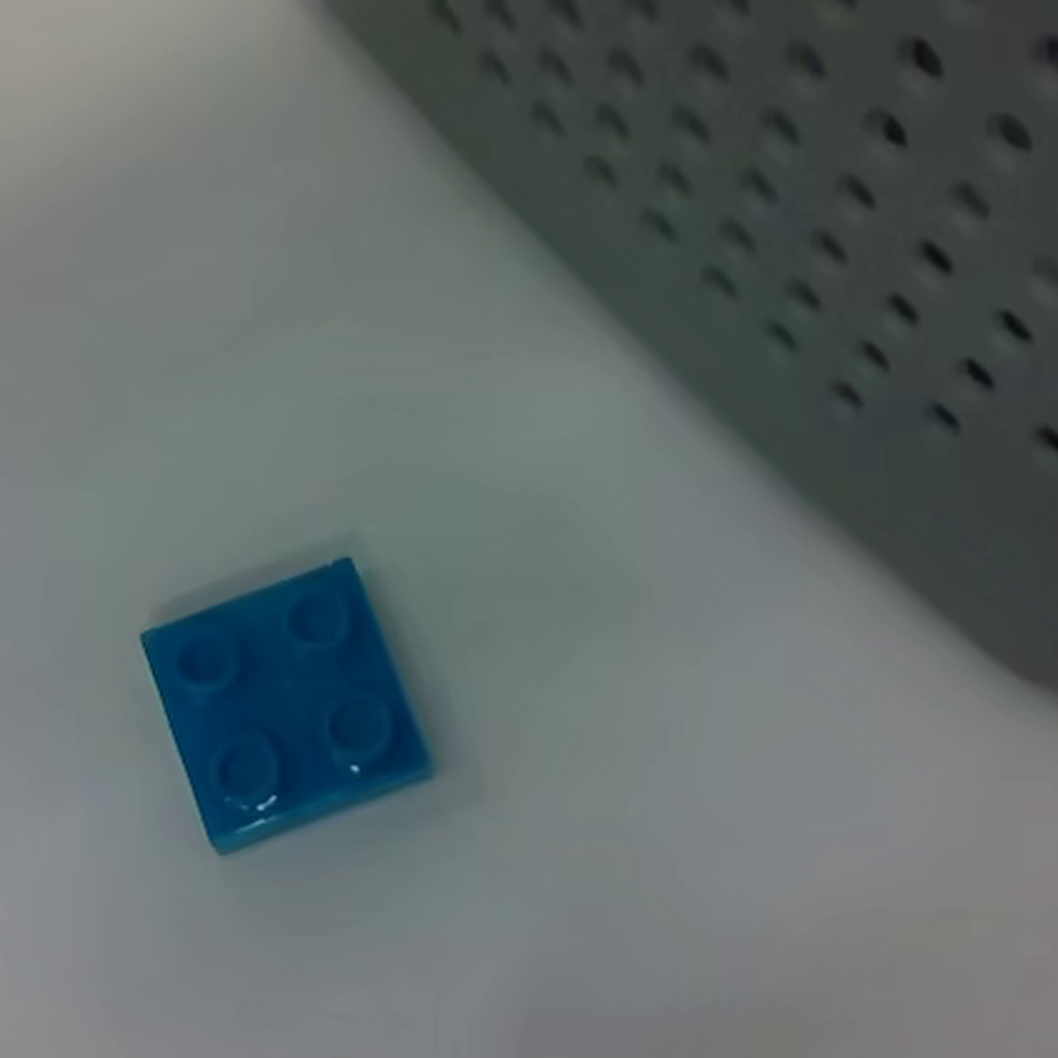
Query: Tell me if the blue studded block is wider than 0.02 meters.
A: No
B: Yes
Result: B
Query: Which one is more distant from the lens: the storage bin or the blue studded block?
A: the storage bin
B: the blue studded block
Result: B
